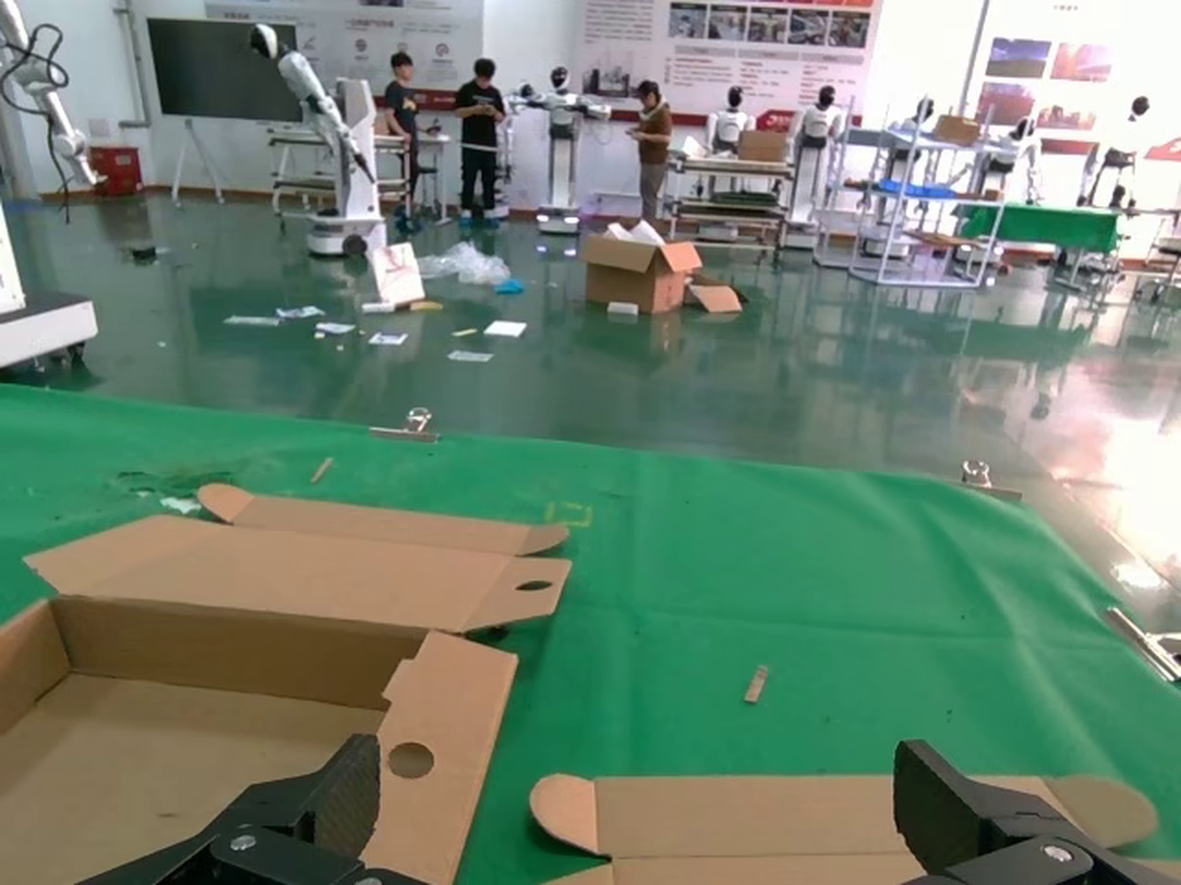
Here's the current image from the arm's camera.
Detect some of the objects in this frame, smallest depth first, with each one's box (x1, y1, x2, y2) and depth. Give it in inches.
1. open cardboard box: [530, 774, 1159, 885], 13.4 in
2. open cardboard box: [0, 487, 570, 885], 16.1 in
3. green table: [0, 387, 1181, 885], 20.3 in
4. metal binder clip: [371, 407, 439, 442], 31.4 in
5. white humanoid robot: [0, 0, 98, 369], 106.0 in
6. open cardboard box: [581, 236, 701, 313], 169.0 in
7. green table: [961, 203, 1120, 253], 172.8 in
8. clear plastic bag: [419, 242, 511, 286], 191.9 in
9. white humanoid robot: [251, 24, 388, 256], 199.2 in
10. white humanoid robot: [1078, 96, 1151, 208], 201.0 in
11. white humanoid robot: [786, 87, 843, 249], 207.3 in
12. white humanoid robot: [707, 87, 757, 157], 216.5 in
13. black display board: [148, 18, 303, 122], 228.3 in
14. white humanoid robot: [509, 66, 611, 236], 231.0 in
15. red box: [90, 148, 144, 197], 235.2 in

